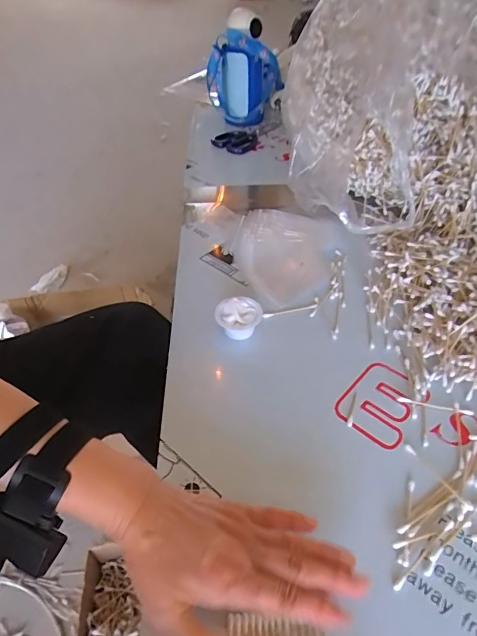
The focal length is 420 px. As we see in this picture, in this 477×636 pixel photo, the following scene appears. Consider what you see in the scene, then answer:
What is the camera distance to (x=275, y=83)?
3.149 ft

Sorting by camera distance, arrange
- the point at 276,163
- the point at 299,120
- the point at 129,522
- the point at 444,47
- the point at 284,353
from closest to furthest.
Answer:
the point at 129,522, the point at 284,353, the point at 444,47, the point at 299,120, the point at 276,163

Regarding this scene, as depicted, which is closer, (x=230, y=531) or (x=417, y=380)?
(x=230, y=531)

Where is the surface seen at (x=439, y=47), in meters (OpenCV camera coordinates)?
(0.266, -0.357, 0.556)

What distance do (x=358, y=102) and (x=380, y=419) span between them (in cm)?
46.7

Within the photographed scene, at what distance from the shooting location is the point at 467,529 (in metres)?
0.345

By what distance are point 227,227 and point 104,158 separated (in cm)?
147.3

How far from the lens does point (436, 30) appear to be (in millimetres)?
529

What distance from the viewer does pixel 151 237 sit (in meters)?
1.423

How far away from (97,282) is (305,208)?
2.638 feet

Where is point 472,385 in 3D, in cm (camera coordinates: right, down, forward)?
(24.2, 7.0, 43.6)

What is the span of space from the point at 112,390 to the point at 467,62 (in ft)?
2.079

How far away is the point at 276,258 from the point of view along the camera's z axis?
59.2cm

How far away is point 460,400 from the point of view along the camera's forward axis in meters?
0.432

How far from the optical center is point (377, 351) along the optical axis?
1.584 feet

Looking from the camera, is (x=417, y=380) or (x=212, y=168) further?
(x=212, y=168)

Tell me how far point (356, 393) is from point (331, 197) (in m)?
0.288

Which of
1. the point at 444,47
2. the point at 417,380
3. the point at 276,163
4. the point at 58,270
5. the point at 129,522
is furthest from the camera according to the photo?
the point at 58,270

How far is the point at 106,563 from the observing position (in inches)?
28.82

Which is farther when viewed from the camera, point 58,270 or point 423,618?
point 58,270

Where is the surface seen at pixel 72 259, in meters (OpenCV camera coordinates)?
(-0.546, -0.192, 1.388)

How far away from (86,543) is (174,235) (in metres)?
0.921

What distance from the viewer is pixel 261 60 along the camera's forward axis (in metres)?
0.891
